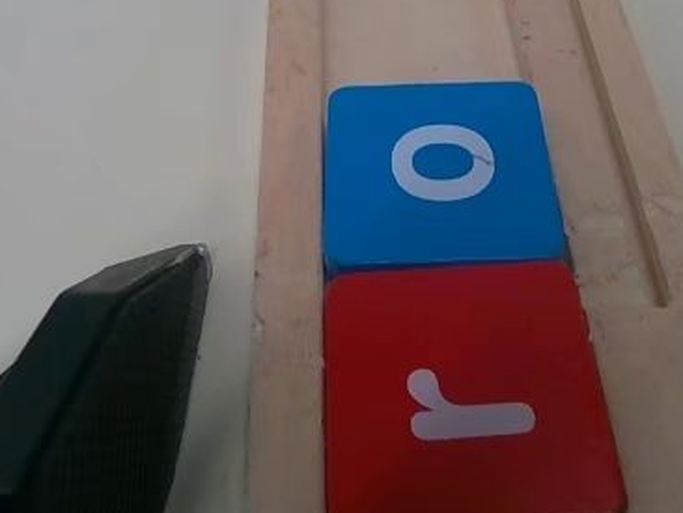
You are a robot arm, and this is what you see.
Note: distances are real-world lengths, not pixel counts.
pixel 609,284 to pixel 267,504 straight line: 5 centimetres
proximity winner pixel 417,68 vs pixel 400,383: Pixel 400,383
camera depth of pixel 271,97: 11 centimetres
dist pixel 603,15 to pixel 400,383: 7 centimetres
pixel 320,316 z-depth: 9 centimetres
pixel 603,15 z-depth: 11 centimetres
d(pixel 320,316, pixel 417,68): 5 centimetres
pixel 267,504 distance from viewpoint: 8 centimetres
